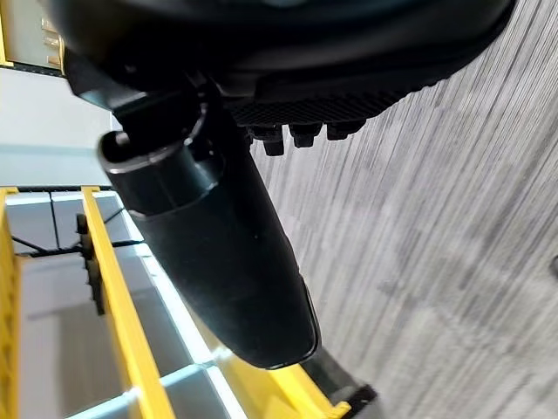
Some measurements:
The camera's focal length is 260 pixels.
Q1. Depth-wise, which is further back, the point at <264, 300> or the point at <393, 343>?
[1] the point at <264, 300>
[2] the point at <393, 343>
A1. 2

Q2. Depth-wise, which is further back, the point at <252, 179> or the point at <437, 284>?
[1] the point at <437, 284>
[2] the point at <252, 179>
A2. 1

Q3. Depth-wise, which is further back, the point at <536, 296> or the point at <336, 391>?
[1] the point at <536, 296>
[2] the point at <336, 391>
A3. 2

Q4. I need to know: is the point at <554, 346> over 89cm from the camera?
[1] Yes
[2] No
A4. 2

